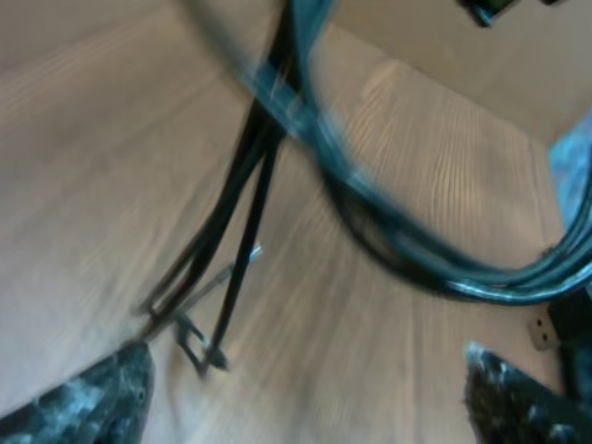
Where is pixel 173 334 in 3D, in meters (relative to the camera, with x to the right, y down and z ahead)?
(-0.104, 0.096, 0.346)

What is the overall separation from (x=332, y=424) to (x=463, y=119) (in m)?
0.683

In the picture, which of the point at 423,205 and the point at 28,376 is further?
the point at 423,205

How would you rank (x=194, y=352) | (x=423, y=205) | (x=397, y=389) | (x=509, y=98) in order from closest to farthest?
(x=194, y=352), (x=397, y=389), (x=423, y=205), (x=509, y=98)

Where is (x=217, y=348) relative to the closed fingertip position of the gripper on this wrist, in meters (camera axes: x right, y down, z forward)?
(-0.071, 0.076, 0.256)

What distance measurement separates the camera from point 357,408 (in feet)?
1.170

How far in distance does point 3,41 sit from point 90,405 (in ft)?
1.835

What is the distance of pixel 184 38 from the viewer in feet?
2.099

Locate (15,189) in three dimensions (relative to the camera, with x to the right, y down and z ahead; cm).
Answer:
(-26.0, -3.0, 38.2)

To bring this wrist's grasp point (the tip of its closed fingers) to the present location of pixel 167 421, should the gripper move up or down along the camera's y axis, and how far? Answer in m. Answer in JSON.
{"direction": "down", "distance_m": 0.116}

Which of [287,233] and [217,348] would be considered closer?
[217,348]

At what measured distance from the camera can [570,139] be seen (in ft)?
2.873

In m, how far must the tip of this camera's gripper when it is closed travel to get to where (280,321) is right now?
0.299

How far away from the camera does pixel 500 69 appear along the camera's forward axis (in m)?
0.831

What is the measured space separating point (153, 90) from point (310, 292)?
0.340m

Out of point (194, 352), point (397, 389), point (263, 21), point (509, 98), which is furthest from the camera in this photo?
point (509, 98)

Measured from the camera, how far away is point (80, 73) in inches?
20.11

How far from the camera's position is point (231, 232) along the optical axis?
1.426 ft

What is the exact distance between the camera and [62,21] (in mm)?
537

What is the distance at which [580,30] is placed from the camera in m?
0.734

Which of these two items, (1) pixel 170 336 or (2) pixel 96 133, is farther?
(2) pixel 96 133

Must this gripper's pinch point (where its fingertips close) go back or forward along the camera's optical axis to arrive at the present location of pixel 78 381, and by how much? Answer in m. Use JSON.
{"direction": "back", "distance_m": 0.023}

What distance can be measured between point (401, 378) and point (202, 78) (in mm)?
479

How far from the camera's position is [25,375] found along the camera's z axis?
0.965 ft

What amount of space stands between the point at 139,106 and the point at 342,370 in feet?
1.291

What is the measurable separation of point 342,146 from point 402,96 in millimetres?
258

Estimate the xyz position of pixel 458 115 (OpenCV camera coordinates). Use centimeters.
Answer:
(33.7, -22.1, 81.2)
